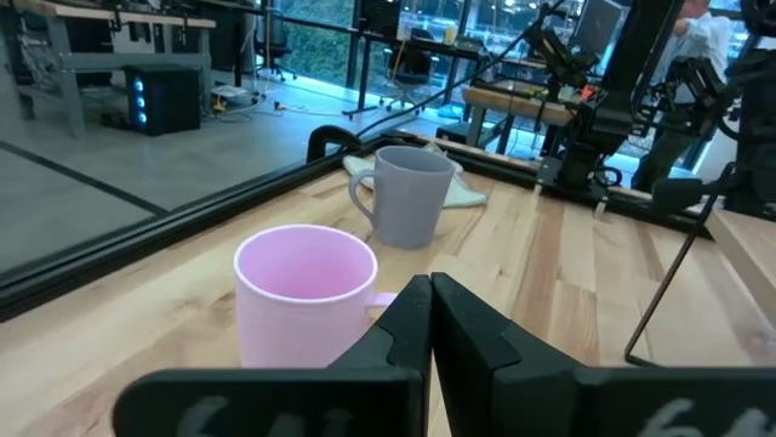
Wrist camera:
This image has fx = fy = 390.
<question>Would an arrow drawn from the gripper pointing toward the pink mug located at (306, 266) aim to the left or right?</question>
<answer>Left.</answer>
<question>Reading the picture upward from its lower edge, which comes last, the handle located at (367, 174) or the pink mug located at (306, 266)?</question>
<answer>The handle.</answer>
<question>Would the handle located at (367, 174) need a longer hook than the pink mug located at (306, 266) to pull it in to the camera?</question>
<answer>Yes.</answer>
